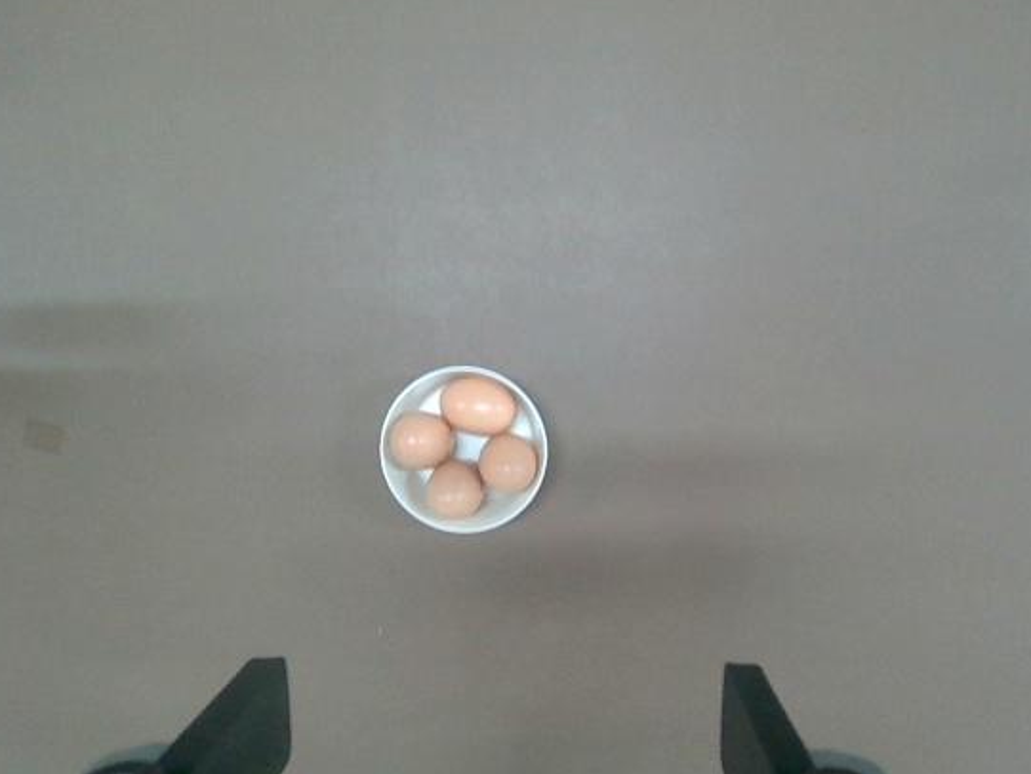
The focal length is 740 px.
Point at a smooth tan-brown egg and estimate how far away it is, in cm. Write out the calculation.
Pixel: (507, 456)
Edges: (482, 450), (535, 476)
Size in pixels = √((535 − 482)² + (476 − 450)²) = 59 px
Physical size ≈ 4.3 cm
Depth = focal length × physical size / size in pixels = 740 × 4.3 / 59 = 53.9 cm
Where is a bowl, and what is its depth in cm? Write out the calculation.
Pixel: (504, 506)
Edges: (380, 449), (547, 449)
Size in pixels = 547 − 380 = 167 px
Physical size ≈ 12.2 cm
Depth = focal length × physical size / size in pixels = 740 × 12.2 / 167 = 54.1 cm
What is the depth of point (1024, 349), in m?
0.563
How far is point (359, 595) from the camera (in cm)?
58.7
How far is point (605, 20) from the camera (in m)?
0.536
